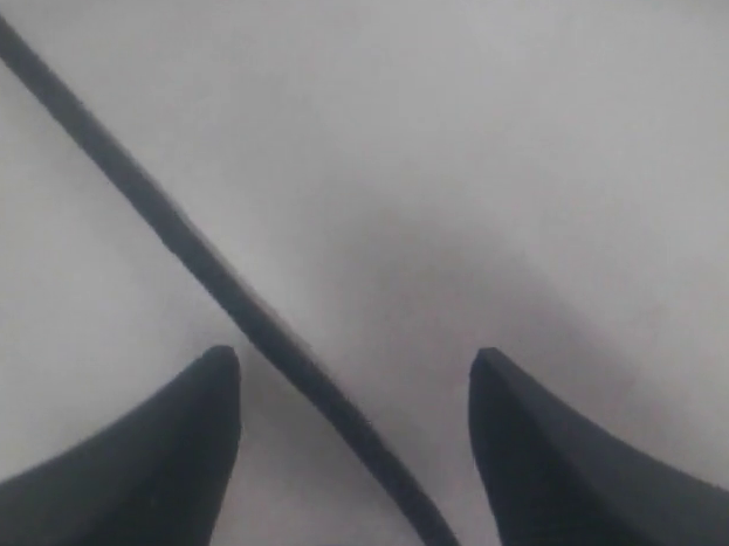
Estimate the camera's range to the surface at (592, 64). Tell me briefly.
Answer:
5.8 inches from the camera.
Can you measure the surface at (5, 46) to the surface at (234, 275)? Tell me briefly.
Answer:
About 3.3 inches, straight-line.
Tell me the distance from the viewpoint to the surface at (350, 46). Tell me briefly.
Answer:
Around 5.8 inches.
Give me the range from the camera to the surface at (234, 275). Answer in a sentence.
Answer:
The camera is 5.7 inches from the surface at (234, 275).
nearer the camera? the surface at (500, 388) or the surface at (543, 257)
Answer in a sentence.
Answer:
The closer one is the surface at (500, 388).
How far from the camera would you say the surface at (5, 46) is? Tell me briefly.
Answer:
About 5.7 inches.
